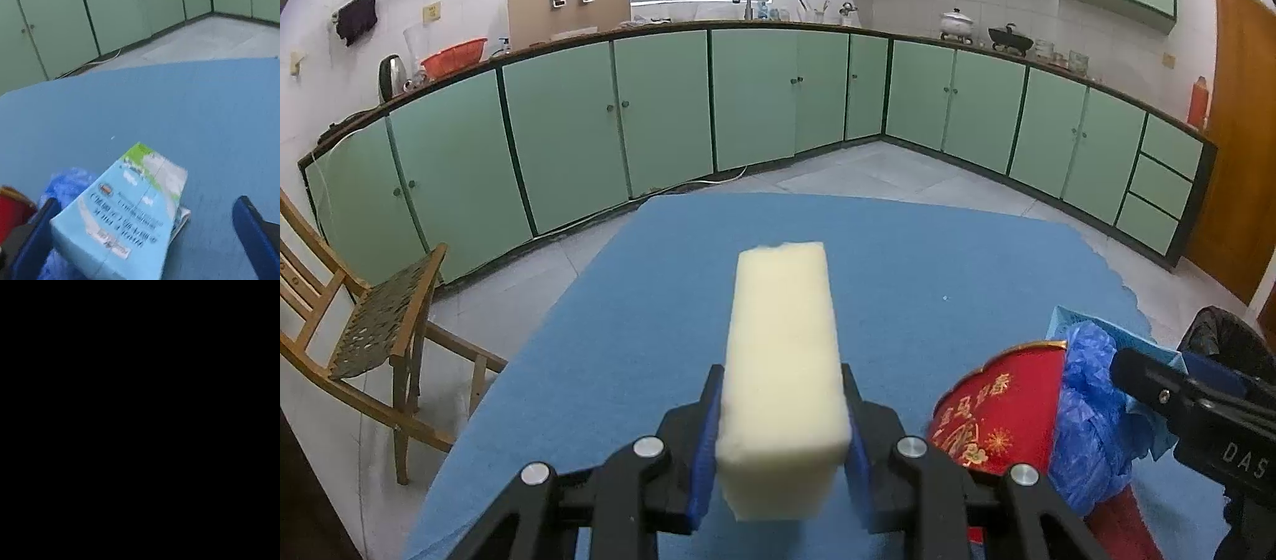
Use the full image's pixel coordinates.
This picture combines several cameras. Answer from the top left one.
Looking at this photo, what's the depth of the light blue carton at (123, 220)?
4.1 inches, roughly.

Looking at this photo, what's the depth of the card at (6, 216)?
4.9 inches, roughly.

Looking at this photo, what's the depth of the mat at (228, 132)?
10.0 inches, roughly.

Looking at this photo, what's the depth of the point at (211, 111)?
11.3 inches, roughly.

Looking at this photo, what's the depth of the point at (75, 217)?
3.7 inches, roughly.

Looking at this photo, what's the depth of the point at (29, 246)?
2.9 inches, roughly.

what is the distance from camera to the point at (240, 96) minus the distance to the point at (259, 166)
The gap is 3.3 inches.

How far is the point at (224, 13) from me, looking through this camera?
Somewhere near 85.6 inches.

